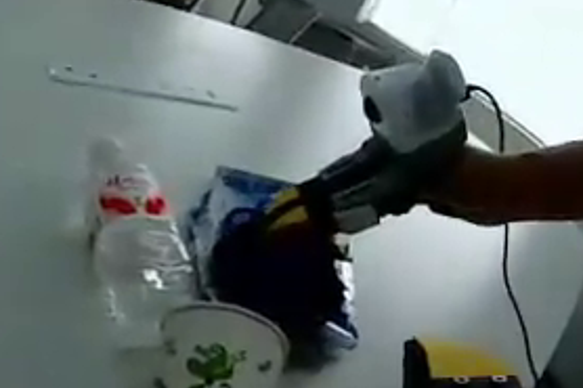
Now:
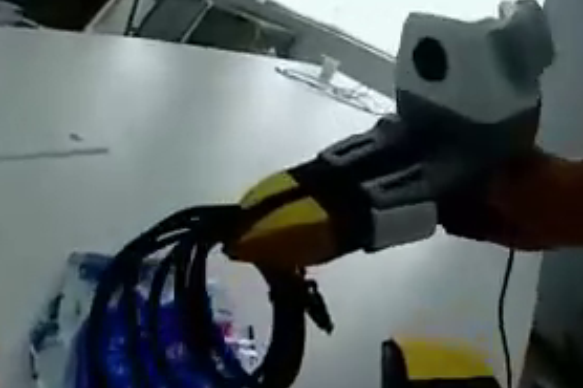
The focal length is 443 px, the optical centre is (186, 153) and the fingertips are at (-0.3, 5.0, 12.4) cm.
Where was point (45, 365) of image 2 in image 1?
[200, 233]
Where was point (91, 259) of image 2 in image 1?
[234, 173]
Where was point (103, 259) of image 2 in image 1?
[244, 174]
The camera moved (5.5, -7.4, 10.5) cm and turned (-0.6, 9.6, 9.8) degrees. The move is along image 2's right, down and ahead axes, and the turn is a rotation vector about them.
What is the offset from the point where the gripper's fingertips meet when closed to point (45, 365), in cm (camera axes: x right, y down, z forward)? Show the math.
Match in image 1: (200, 233)
Lens distortion: too large to triangulate
Depth ≈ 25.4 cm
Right of the camera ≈ -9.2 cm
Down from the camera ≈ 13.8 cm
Offset = (right, down, depth) - fingertips = (-9.2, 13.8, 25.4) - (-0.3, 5.0, 12.4) = (-8.9, 8.8, 13.0) cm
Would closing now pinch that exact spot? no
